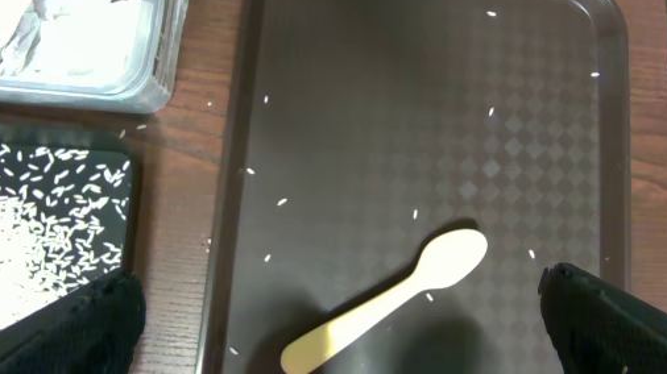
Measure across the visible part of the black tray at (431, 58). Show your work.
Real size ≈ 30.4 cm
Edge pixels: (225, 149), (626, 197)
Size in pixels = √((626 − 225)² + (197 − 149)²) = 404 px
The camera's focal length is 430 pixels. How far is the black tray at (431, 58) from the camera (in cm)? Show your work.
Depth = focal length × real size ÷ size in pixels = 430 × 30.4 ÷ 404 = 32.4 cm
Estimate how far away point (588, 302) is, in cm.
7.6
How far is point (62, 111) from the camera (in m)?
0.283
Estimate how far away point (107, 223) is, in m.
0.276
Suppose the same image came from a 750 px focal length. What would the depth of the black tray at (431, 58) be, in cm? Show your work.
Depth = focal length × real size ÷ size in pixels = 750 × 30.4 ÷ 404 = 56.4 cm
